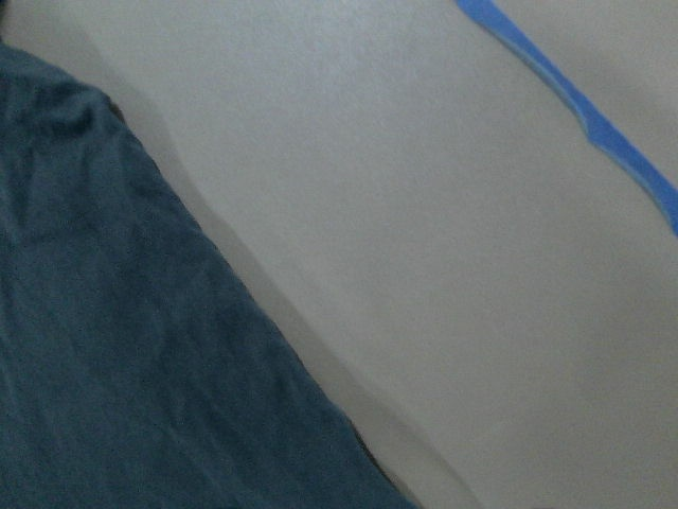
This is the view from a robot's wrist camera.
[request] Given the spot at pixel (180, 425) and the spot at pixel (606, 29), return the one farther from the camera.
[reply] The spot at pixel (180, 425) is farther.
[request] Distance of the spot at pixel (337, 345) from the lens?
[reply] 7.8 inches or so.
[request] Check if the spot at pixel (9, 207) is closer to camera than the spot at pixel (376, 494).
[reply] No
[request] How far away from the viewer does the spot at pixel (657, 140) sit?
[reply] I'd estimate 6.6 inches.
[request] What is the depth value of the spot at pixel (570, 316)?
[reply] The depth is 6.8 inches.
